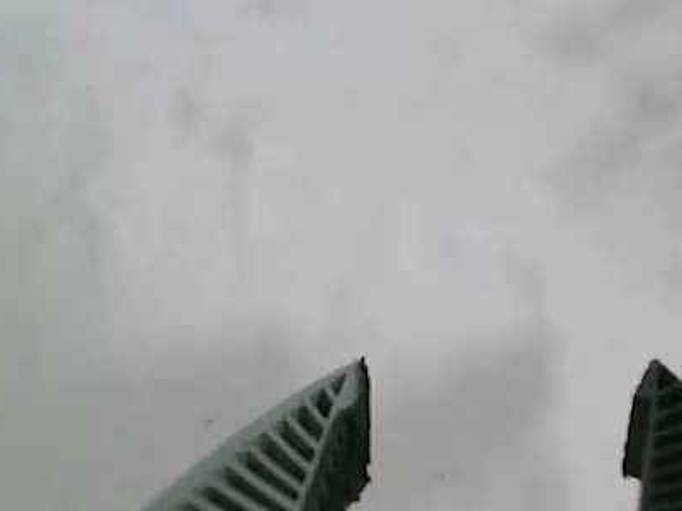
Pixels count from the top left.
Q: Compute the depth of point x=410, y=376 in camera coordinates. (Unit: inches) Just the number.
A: 5.7
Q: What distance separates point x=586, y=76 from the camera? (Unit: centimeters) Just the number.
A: 15.3
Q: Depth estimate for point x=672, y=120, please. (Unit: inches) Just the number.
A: 5.8
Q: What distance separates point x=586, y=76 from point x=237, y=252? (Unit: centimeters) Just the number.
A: 8.0
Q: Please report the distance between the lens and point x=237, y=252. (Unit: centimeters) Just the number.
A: 15.8
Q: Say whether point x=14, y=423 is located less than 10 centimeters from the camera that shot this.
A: no
